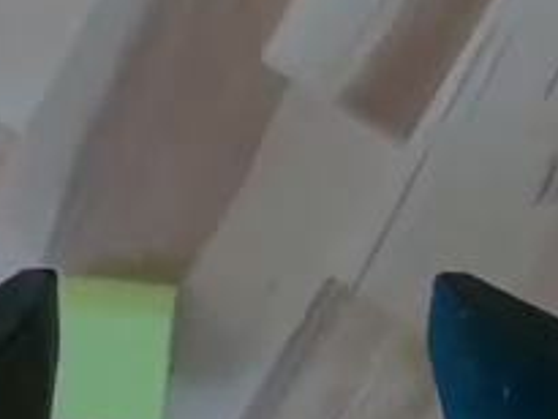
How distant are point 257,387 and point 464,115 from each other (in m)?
0.091

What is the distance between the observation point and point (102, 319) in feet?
0.727

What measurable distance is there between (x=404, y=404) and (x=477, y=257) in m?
0.045

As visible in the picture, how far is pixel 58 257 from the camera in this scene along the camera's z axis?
0.763ft

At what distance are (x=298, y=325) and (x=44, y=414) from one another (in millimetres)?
147

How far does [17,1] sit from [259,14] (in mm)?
63

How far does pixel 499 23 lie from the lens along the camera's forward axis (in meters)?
0.232

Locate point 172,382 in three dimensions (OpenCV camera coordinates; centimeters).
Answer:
(-2.9, 4.7, 24.1)

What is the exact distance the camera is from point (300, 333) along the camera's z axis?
241 mm

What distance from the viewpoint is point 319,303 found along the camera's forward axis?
0.789 feet

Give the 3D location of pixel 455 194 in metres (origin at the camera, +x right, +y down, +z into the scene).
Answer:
(0.046, -0.004, 0.238)

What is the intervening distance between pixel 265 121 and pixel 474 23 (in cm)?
5.9

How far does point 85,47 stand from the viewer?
22.4 cm

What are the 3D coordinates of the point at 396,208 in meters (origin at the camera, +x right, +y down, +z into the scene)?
(0.030, -0.001, 0.238)

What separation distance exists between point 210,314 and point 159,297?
0.051 feet

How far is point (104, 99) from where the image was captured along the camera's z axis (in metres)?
0.226

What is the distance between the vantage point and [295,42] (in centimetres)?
22.8

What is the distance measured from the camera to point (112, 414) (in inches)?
8.49
